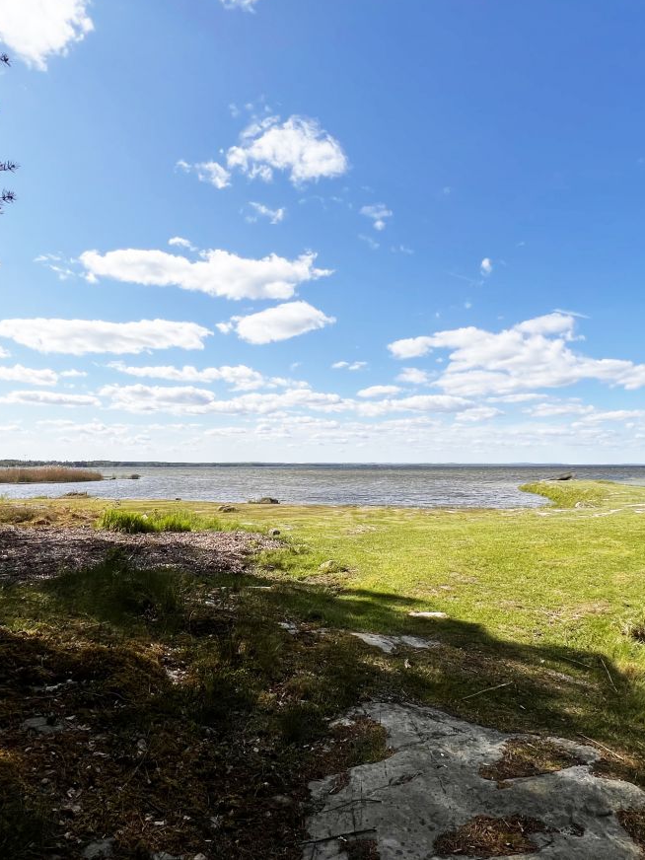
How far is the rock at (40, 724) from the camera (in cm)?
430.5
